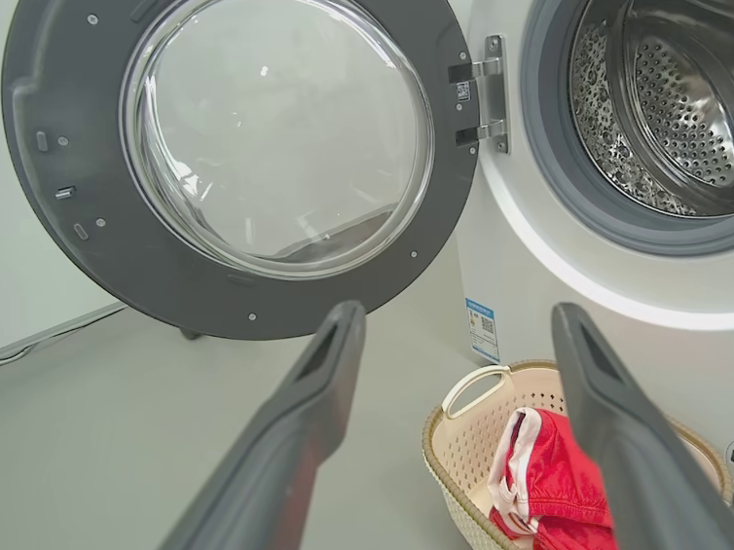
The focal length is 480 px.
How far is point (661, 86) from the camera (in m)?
0.695
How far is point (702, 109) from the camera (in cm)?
67.4
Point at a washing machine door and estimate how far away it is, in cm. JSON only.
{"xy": [74, 70], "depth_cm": 36.9}
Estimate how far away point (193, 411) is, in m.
0.807
